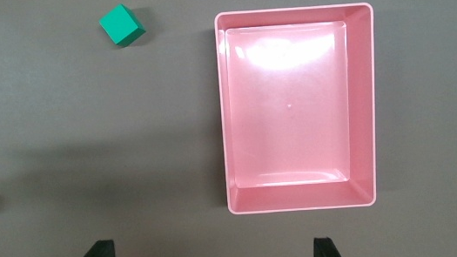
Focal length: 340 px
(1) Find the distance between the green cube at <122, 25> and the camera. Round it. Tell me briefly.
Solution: Close to 56 centimetres.
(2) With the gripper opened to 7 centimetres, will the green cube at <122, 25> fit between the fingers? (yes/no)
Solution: yes
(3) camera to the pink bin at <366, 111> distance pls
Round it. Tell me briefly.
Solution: Depth: 55 centimetres.
